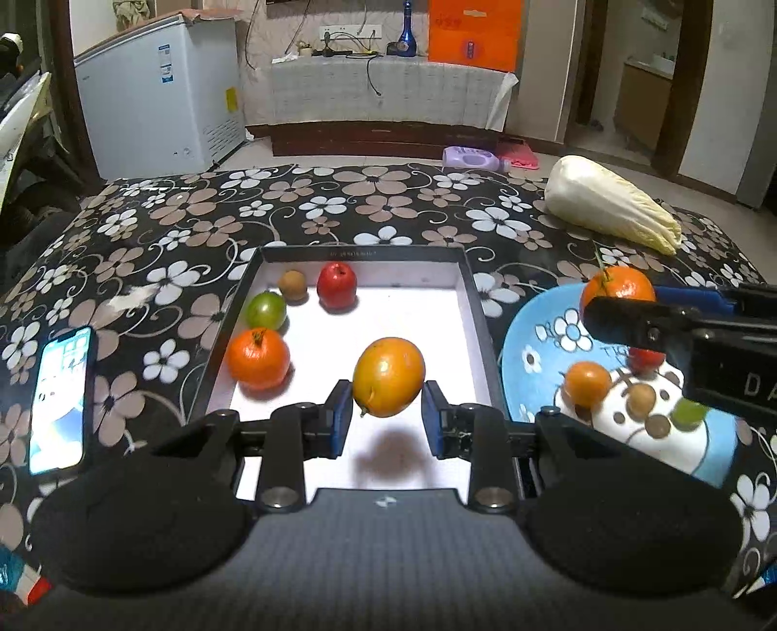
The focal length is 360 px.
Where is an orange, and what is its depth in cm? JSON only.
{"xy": [613, 281], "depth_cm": 14.4}
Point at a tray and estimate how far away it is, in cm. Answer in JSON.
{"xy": [416, 294], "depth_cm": 31.0}
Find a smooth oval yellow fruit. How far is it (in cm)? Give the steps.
Location: (389, 373)
Endpoints: (388, 337), (388, 416)
Size in pixels = 416 - 337 = 79 px
Physical size ≈ 3.4 cm
Distance = focal length * physical size / size in pixels = 360 * 3.4 / 79 = 15.5 cm
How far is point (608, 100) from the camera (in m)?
2.579
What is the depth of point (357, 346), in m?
0.268
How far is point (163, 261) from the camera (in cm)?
34.7
